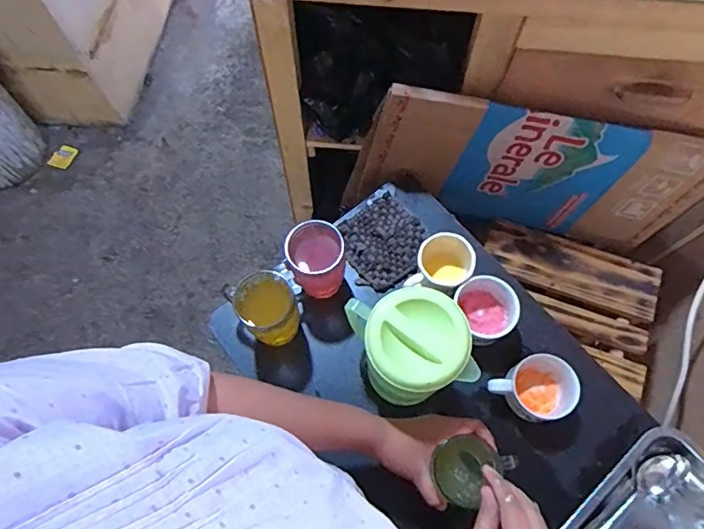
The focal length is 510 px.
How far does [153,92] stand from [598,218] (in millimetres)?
1577

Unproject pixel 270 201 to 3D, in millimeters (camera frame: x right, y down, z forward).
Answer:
(-258, -199, 1633)

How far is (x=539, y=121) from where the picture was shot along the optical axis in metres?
0.73

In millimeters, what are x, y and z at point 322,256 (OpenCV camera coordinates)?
(-39, -10, 680)

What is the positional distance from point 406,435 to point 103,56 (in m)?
1.54

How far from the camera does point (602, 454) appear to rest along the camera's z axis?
0.68 meters

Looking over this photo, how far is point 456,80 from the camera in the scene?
73.5 centimetres

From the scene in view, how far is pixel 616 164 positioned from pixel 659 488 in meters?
0.45

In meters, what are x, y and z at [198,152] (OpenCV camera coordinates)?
(-0.505, -0.367, 1.688)

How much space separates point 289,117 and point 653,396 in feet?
2.97

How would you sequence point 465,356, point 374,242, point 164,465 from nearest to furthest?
point 164,465 < point 465,356 < point 374,242

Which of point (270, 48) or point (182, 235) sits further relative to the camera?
point (182, 235)

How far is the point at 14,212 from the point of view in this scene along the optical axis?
5.664 feet

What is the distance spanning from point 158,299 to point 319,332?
944mm

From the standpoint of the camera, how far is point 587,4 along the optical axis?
0.59 m

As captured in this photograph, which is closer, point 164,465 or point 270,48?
point 164,465

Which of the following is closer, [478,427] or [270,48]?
[478,427]

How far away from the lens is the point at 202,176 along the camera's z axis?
171.5 cm

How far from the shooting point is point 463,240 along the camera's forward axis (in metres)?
0.71

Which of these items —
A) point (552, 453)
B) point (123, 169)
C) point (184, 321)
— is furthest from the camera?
point (123, 169)

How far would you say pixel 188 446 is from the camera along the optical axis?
278 mm

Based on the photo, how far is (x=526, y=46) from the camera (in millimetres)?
666

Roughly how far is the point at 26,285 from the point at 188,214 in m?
0.54
